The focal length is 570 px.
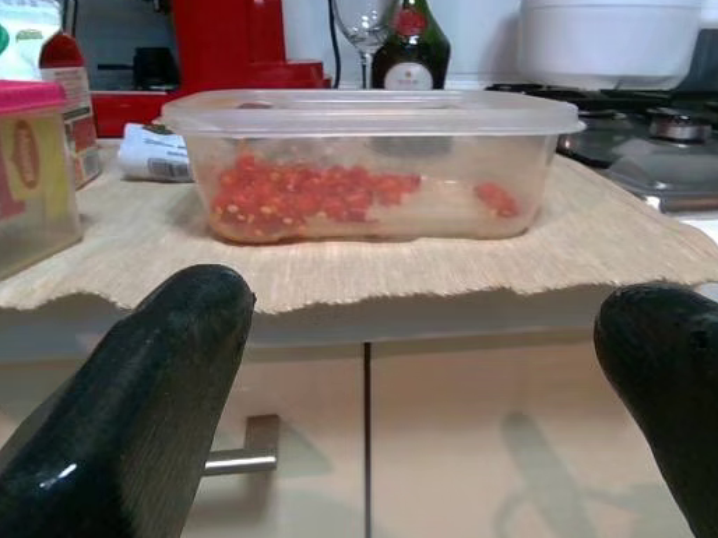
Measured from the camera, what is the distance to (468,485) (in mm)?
309

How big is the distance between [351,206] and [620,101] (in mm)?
447

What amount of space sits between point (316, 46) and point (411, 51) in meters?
0.118

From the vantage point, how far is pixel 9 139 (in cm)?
21.7

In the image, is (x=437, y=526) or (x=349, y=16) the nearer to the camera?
(x=437, y=526)

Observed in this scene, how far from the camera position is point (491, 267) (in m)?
0.230

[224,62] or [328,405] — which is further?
[224,62]

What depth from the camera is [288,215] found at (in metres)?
0.251

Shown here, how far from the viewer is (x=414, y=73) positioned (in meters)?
0.646

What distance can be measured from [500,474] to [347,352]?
0.118 metres

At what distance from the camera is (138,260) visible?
238 millimetres

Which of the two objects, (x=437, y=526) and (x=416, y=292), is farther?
(x=437, y=526)

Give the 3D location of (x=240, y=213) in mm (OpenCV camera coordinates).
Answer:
(-51, -25, 250)

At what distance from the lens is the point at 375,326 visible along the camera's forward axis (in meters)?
0.241

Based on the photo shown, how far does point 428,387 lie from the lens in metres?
0.280

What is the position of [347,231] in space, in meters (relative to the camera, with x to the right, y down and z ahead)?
(-0.005, -0.017, 0.255)

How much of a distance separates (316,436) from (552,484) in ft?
0.454

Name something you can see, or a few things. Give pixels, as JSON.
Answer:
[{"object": "clear container", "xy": [368, 180]}]
